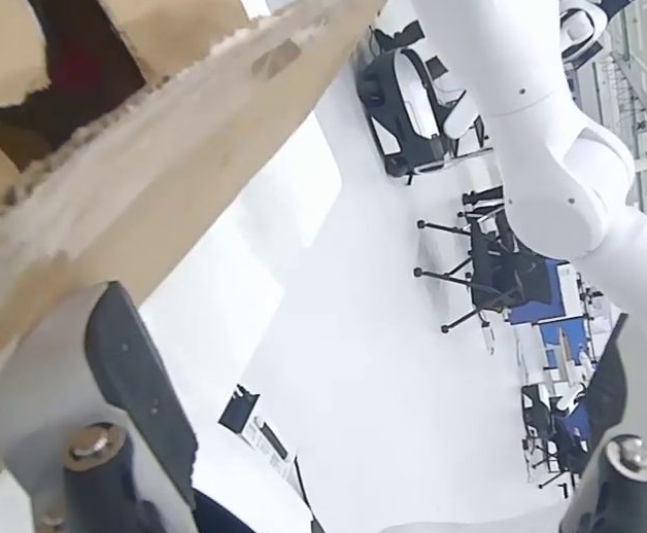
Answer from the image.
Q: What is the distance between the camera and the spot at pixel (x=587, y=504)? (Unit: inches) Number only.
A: 2.9
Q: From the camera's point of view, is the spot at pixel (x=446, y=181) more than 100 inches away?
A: Yes.
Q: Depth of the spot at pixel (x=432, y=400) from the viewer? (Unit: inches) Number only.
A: 111.8
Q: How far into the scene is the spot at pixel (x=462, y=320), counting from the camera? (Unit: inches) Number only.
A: 140.0
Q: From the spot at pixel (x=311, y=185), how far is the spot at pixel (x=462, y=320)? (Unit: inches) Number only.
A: 120.5
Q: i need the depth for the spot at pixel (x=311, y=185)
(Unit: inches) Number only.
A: 28.5
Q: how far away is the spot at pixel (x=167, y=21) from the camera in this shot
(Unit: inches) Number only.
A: 9.7
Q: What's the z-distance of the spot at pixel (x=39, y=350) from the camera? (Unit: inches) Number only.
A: 3.6
